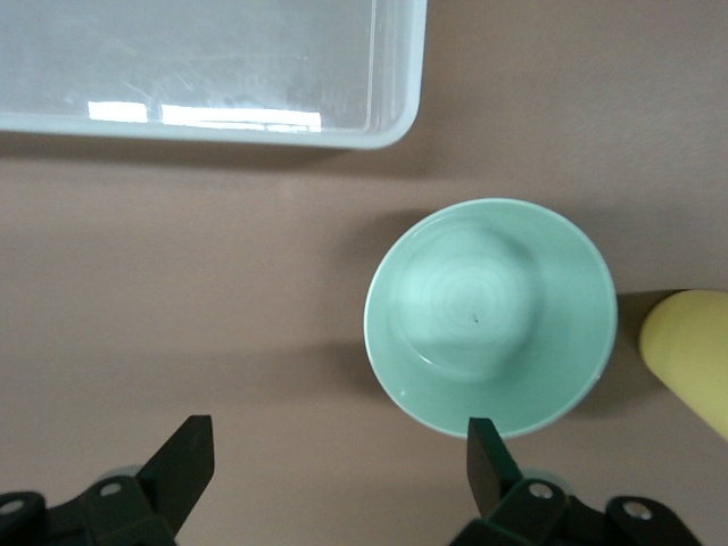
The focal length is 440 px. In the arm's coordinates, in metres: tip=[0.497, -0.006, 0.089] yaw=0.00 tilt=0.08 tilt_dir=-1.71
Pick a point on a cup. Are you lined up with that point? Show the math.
Cup: pixel (687, 347)
Going straight down, the gripper lands at: (351, 359)
Error right in the picture ≈ 0.165 m
Error up in the picture ≈ 0.017 m
Picture right, in the arm's axes = (cos(yaw), sin(yaw)) = (cos(0.00), sin(0.00)) = (1.000, 0.000)
Picture up, in the arm's axes = (-sin(yaw), cos(yaw)) = (0.000, 1.000)
Move = error right × picture right + error up × picture up = 0.165 × (1.000, 0.000) + 0.017 × (0.000, 1.000) = (0.165, 0.017) m
Target = tip + move = (0.497, -0.006) + (0.165, 0.017) = (0.662, 0.011) m
Distance to move = √(0.165² + 0.017²) = 0.166 m
Lined up (within 0.02 m)? 0.166 ≥ 0.02, so no
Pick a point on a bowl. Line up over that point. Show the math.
Bowl: pixel (489, 313)
Going straight down, the gripper lands at: (351, 359)
Error right in the picture ≈ 0.079 m
Error up in the picture ≈ 0.026 m
Picture right, in the arm's axes = (cos(yaw), sin(yaw)) = (cos(0.00), sin(0.00)) = (1.000, 0.000)
Picture up, in the arm's axes = (-sin(yaw), cos(yaw)) = (0.000, 1.000)
Move = error right × picture right + error up × picture up = 0.079 × (1.000, 0.000) + 0.026 × (0.000, 1.000) = (0.079, 0.026) m
Target = tip + move = (0.497, -0.006) + (0.079, 0.026) = (0.576, 0.020) m
Distance to move = √(0.079² + 0.026²) = 0.083 m
Lined up before moving (within 0.02 m)? 0.083 ≥ 0.02, so no
